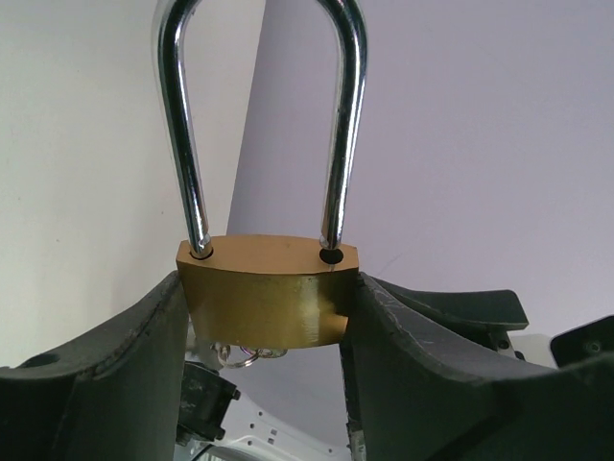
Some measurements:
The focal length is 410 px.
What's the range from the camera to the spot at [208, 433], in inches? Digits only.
17.5

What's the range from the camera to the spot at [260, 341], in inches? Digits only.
5.3

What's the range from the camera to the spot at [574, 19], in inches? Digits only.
26.0

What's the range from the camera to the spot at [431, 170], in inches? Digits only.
28.3

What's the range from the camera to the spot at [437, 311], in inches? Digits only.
8.3

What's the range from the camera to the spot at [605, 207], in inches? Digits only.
26.2

